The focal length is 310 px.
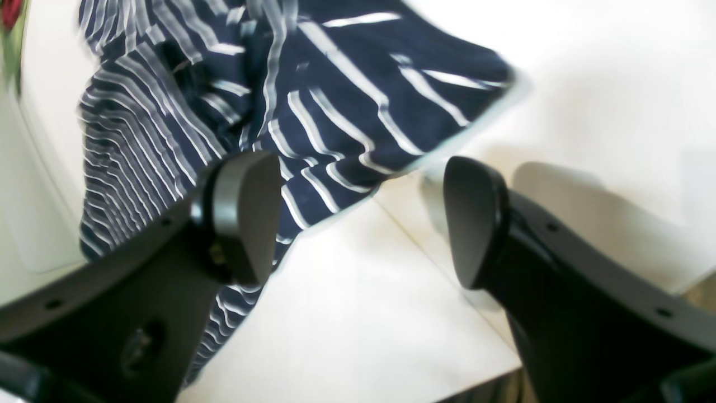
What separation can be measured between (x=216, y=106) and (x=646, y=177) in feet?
0.943

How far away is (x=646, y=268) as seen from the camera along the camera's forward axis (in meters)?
0.132

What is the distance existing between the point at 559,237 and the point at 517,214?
1.1cm

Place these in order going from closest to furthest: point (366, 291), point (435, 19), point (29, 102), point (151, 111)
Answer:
point (435, 19) < point (366, 291) < point (151, 111) < point (29, 102)

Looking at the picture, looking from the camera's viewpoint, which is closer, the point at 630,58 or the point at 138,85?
the point at 630,58

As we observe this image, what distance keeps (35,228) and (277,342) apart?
67.5 centimetres

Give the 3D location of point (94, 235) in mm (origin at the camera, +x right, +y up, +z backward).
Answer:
(-501, -64, -576)

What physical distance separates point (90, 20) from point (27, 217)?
1.668 ft

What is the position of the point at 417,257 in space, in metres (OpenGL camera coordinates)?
(0.037, -0.036, -0.196)

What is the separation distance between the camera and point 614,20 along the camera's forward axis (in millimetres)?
120

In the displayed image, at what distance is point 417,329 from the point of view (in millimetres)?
210

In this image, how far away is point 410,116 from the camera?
17.2 centimetres

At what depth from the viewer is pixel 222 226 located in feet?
0.252

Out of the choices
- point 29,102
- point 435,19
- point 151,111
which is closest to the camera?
point 435,19

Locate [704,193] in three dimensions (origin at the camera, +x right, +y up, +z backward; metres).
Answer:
(0.135, 0.003, -0.117)

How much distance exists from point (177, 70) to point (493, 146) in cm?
29.0

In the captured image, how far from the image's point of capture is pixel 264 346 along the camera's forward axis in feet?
1.084

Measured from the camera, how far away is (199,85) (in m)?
0.270

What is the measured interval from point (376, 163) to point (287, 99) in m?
0.083

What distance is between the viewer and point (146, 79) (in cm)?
32.3

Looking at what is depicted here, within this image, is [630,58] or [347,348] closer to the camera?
[630,58]

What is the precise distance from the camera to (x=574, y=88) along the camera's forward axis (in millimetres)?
132

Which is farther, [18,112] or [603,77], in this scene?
[18,112]
